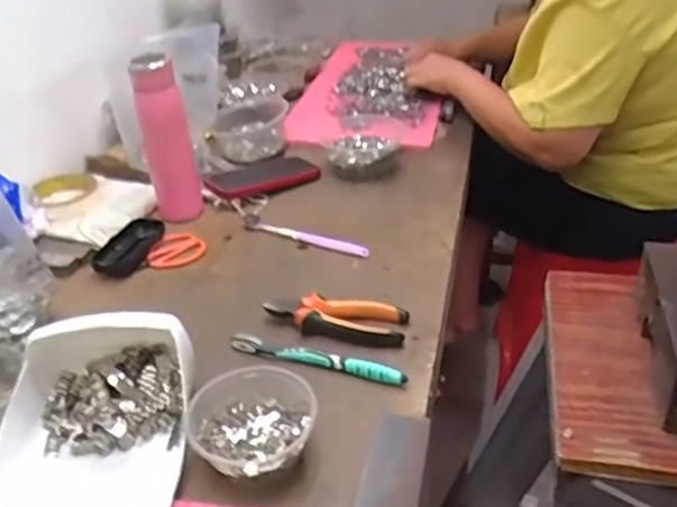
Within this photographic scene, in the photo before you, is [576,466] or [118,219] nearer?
[576,466]

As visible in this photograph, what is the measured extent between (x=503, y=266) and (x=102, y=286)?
128.4 cm

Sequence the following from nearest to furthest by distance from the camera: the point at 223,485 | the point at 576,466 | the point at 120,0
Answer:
the point at 223,485
the point at 576,466
the point at 120,0

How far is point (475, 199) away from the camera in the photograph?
1323mm

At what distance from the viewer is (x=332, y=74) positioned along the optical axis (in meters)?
1.47

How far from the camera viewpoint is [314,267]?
83.4 cm

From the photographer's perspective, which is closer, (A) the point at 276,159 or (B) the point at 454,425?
(A) the point at 276,159

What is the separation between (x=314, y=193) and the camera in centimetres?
96.3

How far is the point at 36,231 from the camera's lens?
2.822 ft

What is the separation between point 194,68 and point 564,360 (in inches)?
27.67

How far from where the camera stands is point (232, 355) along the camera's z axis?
2.255 feet

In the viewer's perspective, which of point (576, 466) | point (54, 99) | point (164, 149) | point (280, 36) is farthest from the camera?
point (280, 36)

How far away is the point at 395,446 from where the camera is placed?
560 mm

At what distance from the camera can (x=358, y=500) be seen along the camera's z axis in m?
0.53

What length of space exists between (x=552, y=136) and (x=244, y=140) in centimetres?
48.5

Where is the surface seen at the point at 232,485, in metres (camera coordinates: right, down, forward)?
(-0.085, 0.188, 0.542)

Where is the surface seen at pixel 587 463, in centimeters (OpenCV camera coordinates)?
(22.4, 18.9, 60.1)

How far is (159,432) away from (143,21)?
90.9 centimetres

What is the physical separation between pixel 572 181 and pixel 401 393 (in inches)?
28.06

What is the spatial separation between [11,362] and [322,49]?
103.2 cm

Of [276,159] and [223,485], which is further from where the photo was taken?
[276,159]

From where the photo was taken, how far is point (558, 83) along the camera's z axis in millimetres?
1053

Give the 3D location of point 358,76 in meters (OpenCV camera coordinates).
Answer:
(0.039, -0.343, 1.298)
